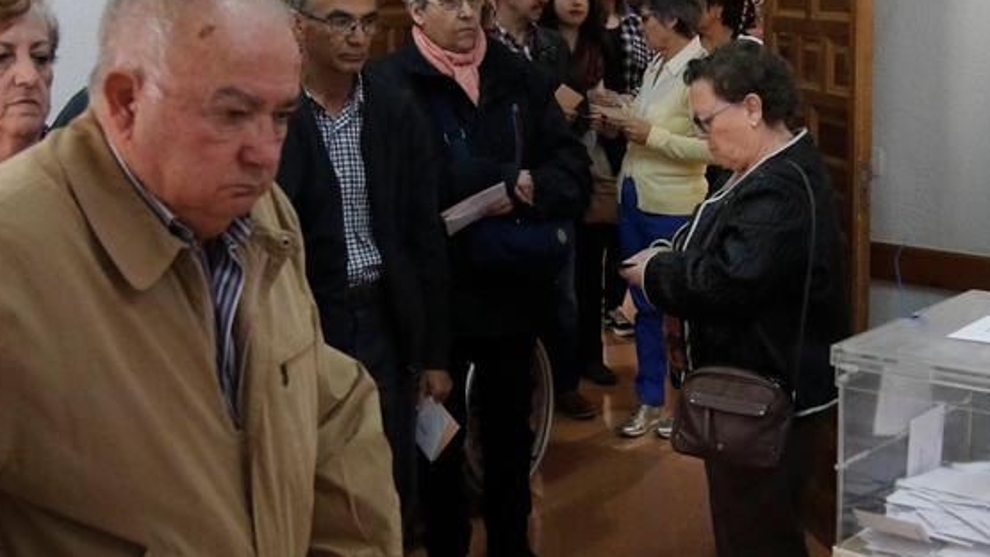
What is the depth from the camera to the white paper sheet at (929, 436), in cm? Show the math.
Opposite edges: (929, 408), (923, 474)
True size across the line of sight ≈ 10.7 cm
Size in the image = √((929 - 923)² + (474 - 408)²) = 66 px
Focal length ≈ 1390 px
Distance = focal length × true size / size in the image = 1390 × 10.7 / 66 = 225.3 cm
